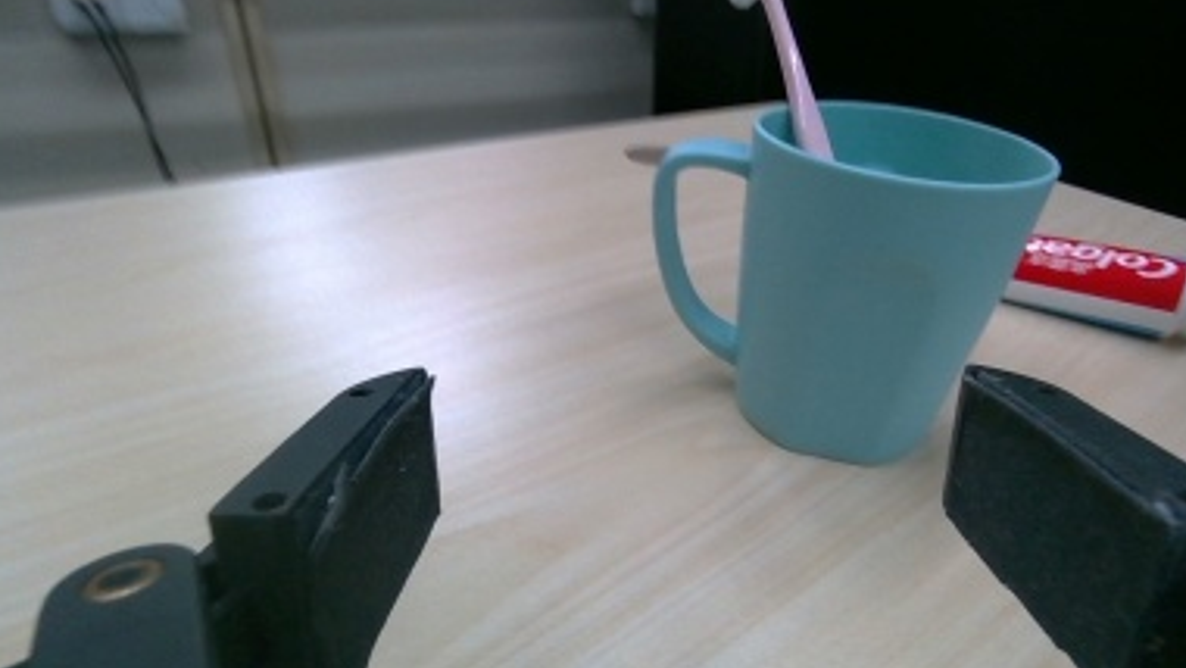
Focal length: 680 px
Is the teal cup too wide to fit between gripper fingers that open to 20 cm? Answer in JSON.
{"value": false}
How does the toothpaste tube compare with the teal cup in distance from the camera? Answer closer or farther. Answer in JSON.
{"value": "farther"}
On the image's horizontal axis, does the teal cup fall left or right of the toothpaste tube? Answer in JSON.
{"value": "left"}
